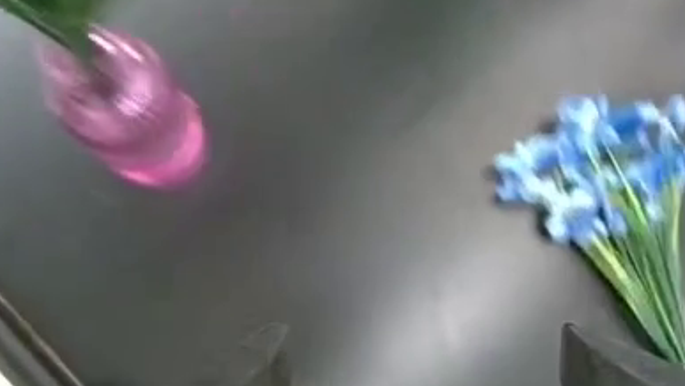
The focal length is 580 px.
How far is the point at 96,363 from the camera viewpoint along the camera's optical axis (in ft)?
1.150

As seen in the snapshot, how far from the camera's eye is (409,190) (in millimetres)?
382

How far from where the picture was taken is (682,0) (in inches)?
16.58

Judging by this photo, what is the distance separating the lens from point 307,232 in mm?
373

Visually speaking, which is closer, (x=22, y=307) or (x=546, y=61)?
(x=22, y=307)

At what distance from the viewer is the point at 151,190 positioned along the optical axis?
1.223ft

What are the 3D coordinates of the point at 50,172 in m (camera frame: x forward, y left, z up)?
(0.371, 0.182, 0.012)

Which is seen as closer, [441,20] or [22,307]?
[22,307]

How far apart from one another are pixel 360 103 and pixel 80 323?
0.225 meters

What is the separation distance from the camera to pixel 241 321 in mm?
360

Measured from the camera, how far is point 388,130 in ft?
1.277

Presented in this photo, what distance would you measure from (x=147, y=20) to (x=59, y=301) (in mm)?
189

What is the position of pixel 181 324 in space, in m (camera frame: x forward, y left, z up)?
(0.358, 0.100, -0.083)

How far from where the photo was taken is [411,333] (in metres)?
0.363

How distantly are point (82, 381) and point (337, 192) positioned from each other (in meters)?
0.196

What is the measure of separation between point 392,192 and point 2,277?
0.247 m

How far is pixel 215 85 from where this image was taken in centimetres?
38.8

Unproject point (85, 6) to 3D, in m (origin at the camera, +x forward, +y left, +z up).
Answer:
(0.204, 0.086, 0.062)

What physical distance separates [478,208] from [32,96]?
0.970 ft

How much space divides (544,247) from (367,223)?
121 mm

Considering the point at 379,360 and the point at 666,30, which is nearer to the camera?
the point at 379,360
